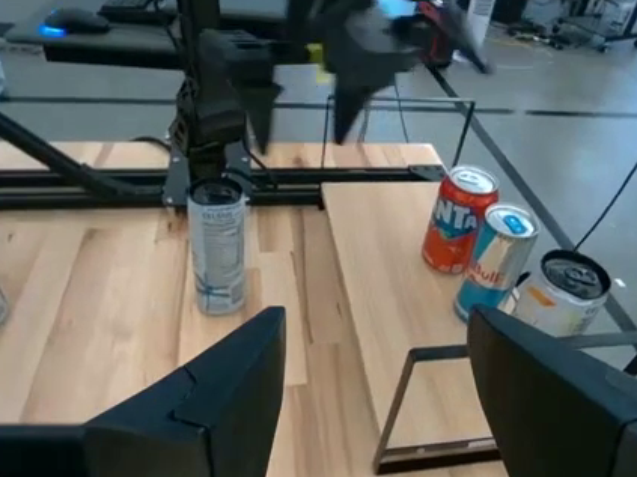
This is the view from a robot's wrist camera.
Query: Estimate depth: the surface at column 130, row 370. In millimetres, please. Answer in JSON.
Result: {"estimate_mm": 511}
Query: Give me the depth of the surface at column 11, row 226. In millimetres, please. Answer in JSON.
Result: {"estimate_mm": 664}
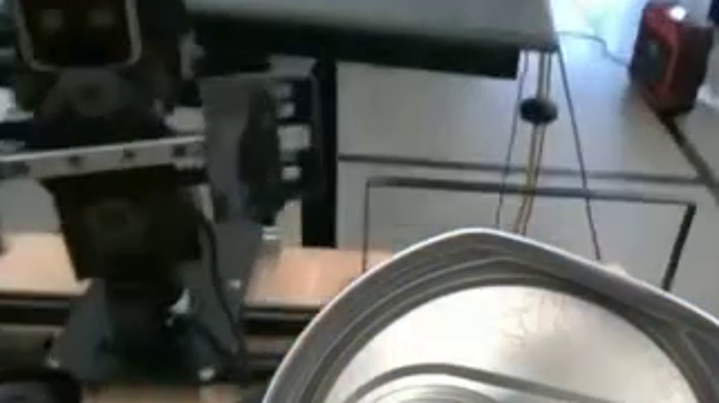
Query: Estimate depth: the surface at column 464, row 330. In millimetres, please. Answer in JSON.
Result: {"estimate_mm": 75}
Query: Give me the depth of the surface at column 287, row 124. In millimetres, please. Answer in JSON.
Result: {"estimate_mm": 324}
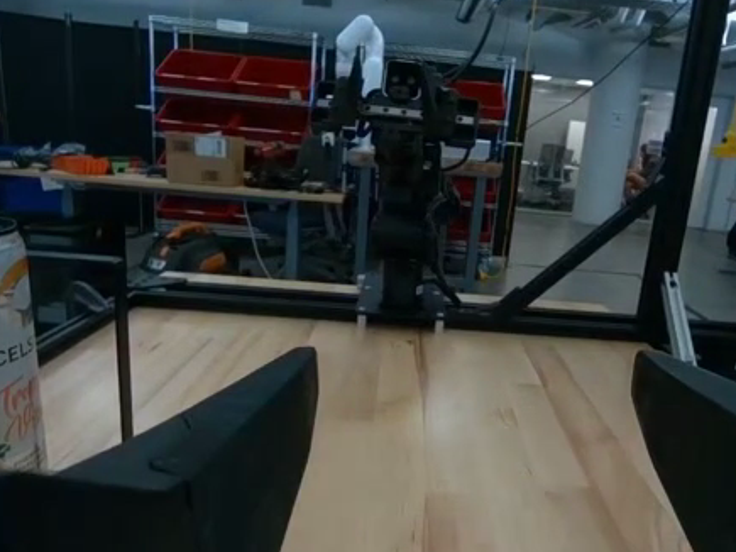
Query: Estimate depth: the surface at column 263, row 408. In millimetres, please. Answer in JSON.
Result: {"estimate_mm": 77}
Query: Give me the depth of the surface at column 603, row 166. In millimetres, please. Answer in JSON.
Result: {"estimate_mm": 4776}
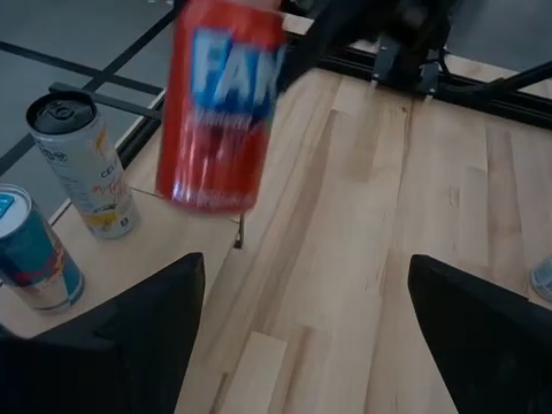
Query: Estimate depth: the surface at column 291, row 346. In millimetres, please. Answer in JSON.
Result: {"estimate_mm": 406}
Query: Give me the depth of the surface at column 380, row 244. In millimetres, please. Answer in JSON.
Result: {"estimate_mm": 498}
